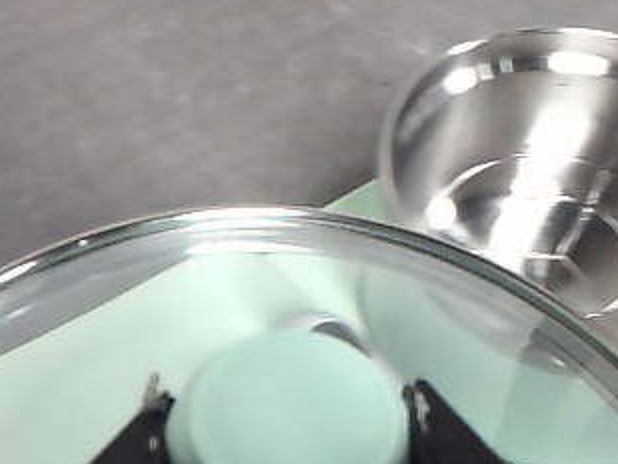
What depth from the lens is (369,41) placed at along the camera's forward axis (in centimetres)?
56.9

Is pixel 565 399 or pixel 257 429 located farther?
pixel 565 399

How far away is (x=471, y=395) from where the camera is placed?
189mm

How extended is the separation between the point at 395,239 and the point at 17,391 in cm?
8.0

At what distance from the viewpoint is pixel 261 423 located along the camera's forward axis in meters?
0.11

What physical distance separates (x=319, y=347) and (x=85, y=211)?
0.39m

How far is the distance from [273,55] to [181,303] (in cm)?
40.1

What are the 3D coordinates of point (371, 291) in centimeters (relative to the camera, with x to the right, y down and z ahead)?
(1.3, 1.2, 19.0)

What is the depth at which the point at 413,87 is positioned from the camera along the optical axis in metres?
0.34

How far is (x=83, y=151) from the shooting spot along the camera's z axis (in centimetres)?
51.0

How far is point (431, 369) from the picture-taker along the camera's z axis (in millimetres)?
190

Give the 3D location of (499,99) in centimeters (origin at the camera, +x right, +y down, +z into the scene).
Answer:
(7.8, -5.5, 37.3)

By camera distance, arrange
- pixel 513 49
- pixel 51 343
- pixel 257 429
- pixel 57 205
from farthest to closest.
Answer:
pixel 57 205, pixel 513 49, pixel 51 343, pixel 257 429

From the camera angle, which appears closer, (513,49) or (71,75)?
(513,49)

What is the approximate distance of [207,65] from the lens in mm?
552

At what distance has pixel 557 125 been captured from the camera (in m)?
0.39

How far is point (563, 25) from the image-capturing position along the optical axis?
23.00 inches

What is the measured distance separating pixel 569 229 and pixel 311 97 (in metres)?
0.20

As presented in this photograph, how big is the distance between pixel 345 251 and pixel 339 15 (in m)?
0.42

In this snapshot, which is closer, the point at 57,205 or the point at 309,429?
the point at 309,429

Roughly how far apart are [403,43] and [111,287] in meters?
0.43

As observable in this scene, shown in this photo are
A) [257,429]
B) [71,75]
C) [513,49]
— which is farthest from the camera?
[71,75]

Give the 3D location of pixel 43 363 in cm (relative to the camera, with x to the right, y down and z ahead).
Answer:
(-4.9, 2.4, 16.7)
